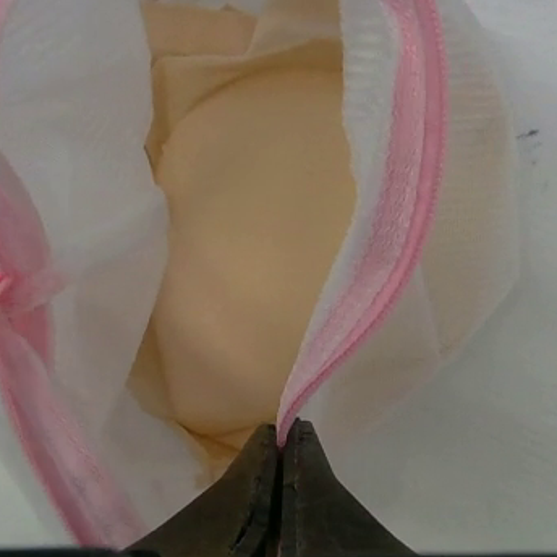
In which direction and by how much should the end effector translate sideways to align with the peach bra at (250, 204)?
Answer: 1.4 cm to the left.
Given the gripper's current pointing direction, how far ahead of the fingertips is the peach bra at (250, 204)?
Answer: 9.4 cm ahead.
